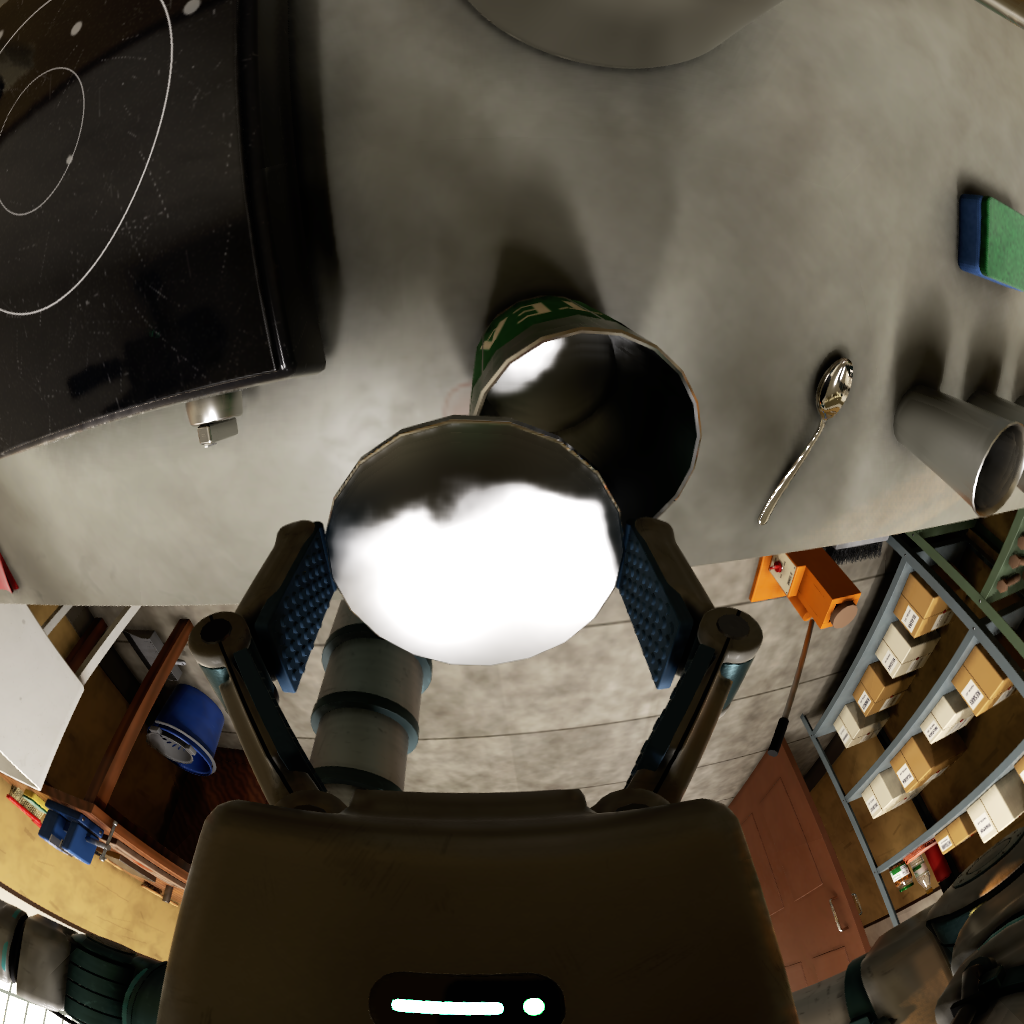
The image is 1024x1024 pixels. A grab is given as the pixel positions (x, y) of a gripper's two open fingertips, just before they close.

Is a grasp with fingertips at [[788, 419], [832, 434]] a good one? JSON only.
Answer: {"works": true}

